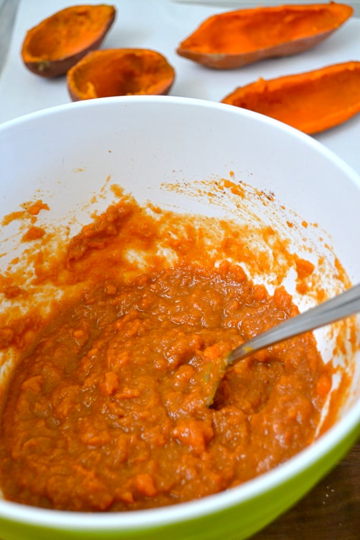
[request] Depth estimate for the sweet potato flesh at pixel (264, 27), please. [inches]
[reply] 32.2 in
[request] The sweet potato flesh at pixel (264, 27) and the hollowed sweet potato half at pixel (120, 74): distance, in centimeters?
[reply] 15.1 cm
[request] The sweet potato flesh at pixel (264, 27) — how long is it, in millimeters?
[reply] 167 mm
